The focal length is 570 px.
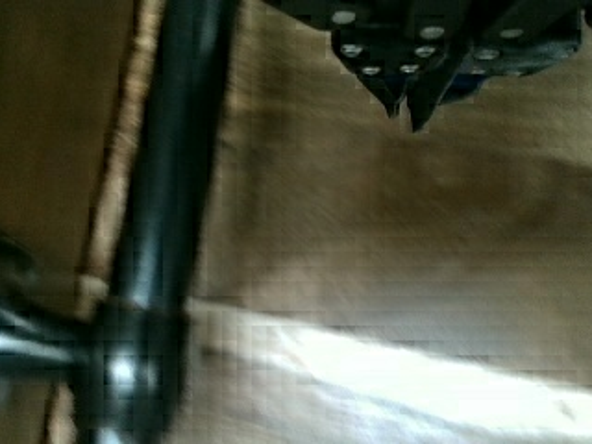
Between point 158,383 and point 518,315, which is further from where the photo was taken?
point 518,315

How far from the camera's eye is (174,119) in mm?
148

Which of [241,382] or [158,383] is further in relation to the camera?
[241,382]

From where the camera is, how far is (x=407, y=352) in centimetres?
19.6

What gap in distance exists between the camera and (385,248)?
0.667ft

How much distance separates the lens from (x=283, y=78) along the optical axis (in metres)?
0.222

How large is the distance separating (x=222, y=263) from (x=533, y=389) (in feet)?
0.375

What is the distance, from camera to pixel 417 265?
0.201 m

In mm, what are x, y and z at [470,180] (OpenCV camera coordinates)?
(63, -15, 204)

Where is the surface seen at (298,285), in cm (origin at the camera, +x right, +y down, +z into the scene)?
(0.1, 2.3, 20.5)

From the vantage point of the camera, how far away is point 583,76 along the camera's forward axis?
206mm

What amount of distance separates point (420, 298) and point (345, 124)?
0.229ft

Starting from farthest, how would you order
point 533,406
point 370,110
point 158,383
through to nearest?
point 370,110 > point 533,406 > point 158,383

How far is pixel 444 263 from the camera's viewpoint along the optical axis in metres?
0.200

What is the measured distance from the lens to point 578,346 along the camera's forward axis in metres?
0.189

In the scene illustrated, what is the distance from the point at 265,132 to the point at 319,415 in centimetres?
10.5

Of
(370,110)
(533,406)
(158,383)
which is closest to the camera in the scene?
(158,383)

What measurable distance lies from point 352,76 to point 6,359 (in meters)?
0.150

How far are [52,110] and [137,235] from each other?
0.213 ft

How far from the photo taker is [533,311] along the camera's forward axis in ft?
0.633

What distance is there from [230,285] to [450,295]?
7.8 centimetres

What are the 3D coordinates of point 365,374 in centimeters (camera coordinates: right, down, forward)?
(2.4, 5.2, 19.6)

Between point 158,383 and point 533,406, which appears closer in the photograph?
point 158,383
